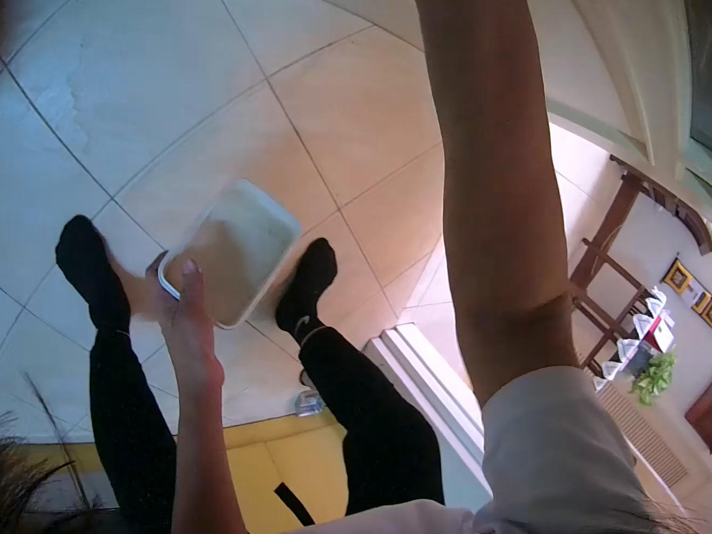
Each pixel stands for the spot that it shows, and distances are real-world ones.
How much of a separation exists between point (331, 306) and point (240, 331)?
11.79 inches

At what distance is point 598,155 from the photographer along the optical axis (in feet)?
3.886

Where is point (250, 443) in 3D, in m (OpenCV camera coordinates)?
(-0.343, 0.564, 0.933)

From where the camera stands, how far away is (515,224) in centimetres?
16.2

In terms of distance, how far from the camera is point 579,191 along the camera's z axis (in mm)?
1305

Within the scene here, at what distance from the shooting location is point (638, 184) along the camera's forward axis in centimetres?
151.5

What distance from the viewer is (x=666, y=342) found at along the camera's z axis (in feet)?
3.664

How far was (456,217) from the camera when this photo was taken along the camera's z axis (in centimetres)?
18.0

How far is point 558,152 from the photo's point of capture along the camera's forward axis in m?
1.027

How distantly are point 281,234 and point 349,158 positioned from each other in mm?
355

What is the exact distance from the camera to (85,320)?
1.476 ft

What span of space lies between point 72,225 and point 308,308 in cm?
53.5

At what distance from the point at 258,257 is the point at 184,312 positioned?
0.363 ft

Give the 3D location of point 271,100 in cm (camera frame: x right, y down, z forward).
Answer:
(-13.8, -27.2, 48.7)

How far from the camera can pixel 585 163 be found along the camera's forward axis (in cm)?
117.7

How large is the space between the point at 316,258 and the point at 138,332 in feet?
1.323

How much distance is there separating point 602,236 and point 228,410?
2235 mm

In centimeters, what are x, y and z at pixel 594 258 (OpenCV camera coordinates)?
(156.6, -6.4, 179.6)
